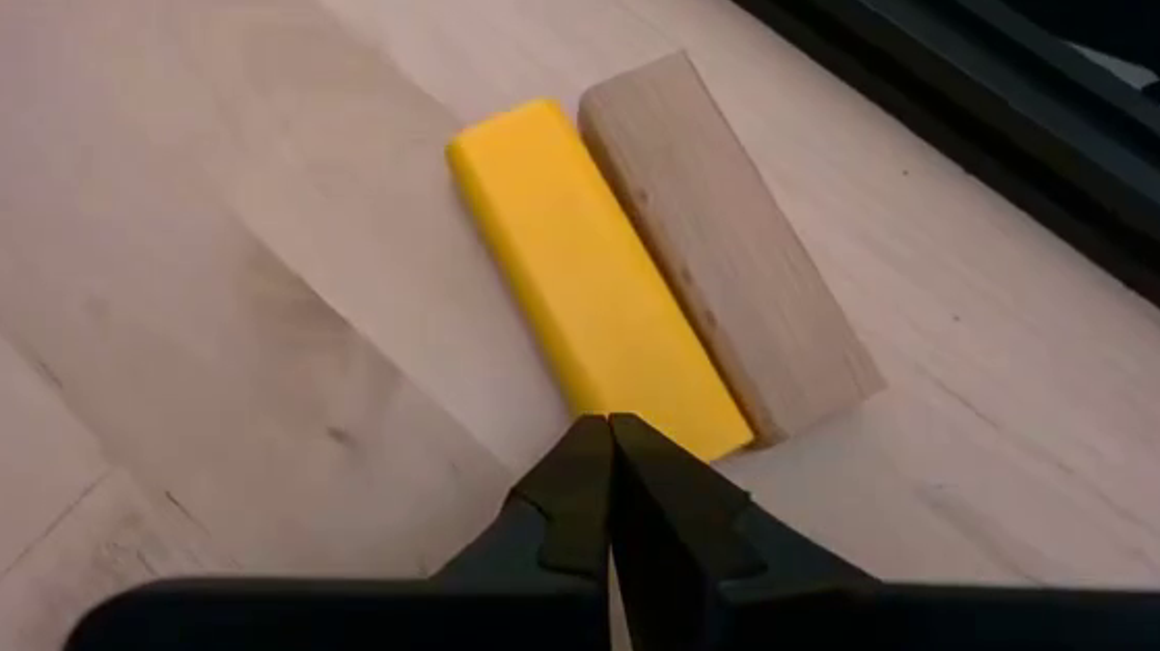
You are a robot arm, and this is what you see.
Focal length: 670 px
How long is the plain tan wooden block seen at (706, 216) in reality?
[A] 5 centimetres
[B] 4 centimetres
[C] 8 centimetres
Answer: [C] 8 centimetres
Can the hand, opened 5 centimetres, get around the plain tan wooden block seen at (706, 216)?
[A] Yes
[B] No
Answer: [A] Yes
